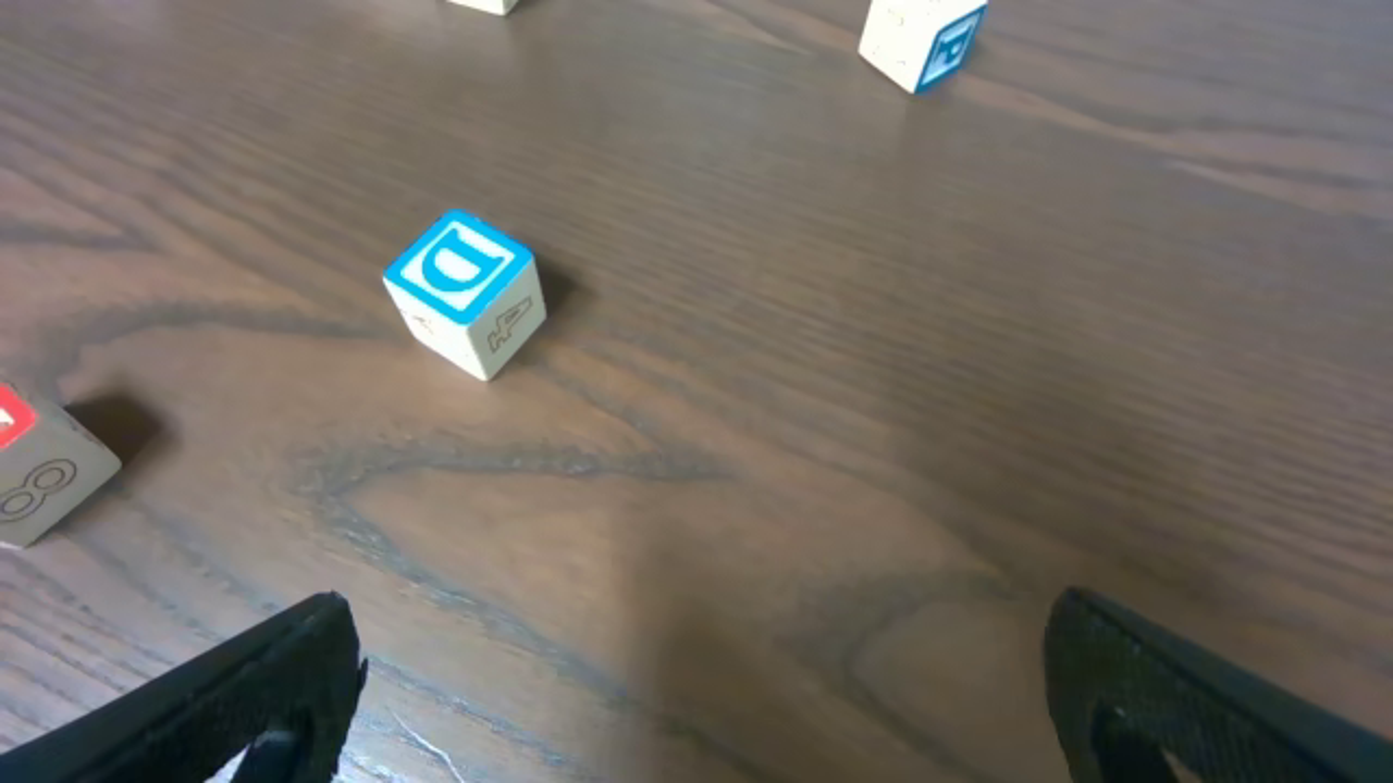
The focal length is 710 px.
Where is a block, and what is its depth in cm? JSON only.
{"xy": [462, 281], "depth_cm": 18.6}
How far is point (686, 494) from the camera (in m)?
0.193
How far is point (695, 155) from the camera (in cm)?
25.2
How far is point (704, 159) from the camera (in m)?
0.251
